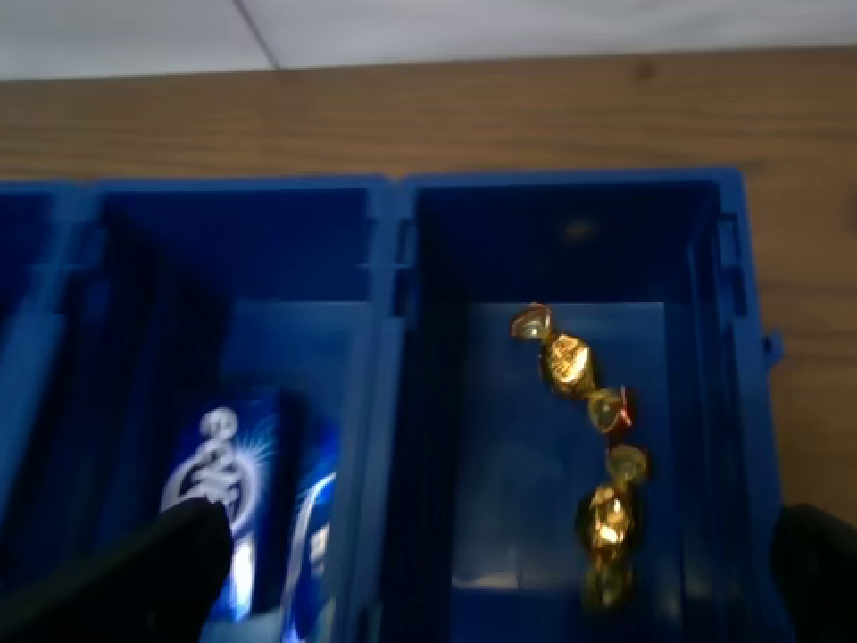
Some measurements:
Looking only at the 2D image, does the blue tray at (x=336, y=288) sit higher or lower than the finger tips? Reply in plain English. In the 2D image, the blue tray at (x=336, y=288) appears higher than the finger tips.
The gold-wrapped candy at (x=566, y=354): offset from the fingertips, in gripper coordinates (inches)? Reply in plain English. The fingertips will meet the gold-wrapped candy at (x=566, y=354) after a gripper-frame move of 0.8 inches right, 1.6 inches down and 4.6 inches forward.
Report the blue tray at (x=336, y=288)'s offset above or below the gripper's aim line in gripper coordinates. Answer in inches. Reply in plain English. For the arm to point straight at the blue tray at (x=336, y=288), its up/down shift in the end effector's frame is 1.0 inches down.
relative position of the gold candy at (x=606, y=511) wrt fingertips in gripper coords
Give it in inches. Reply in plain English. In gripper coordinates, the offset from the fingertips to the gold candy at (x=606, y=511) is 1.3 inches right, 3.0 inches down and 2.9 inches forward.
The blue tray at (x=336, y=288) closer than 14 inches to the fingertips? Yes.
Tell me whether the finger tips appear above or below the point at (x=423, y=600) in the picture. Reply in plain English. The finger tips appear above the point at (x=423, y=600) in the picture.
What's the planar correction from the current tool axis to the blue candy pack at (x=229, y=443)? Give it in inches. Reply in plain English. To line the gripper up with the blue candy pack at (x=229, y=443) in its own frame, it should move 4.0 inches left and 2.4 inches down.
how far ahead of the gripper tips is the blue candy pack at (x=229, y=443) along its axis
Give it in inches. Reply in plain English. Only counting the approach direction, the blue candy pack at (x=229, y=443) is forward of the fingertip plane by 3.5 inches.
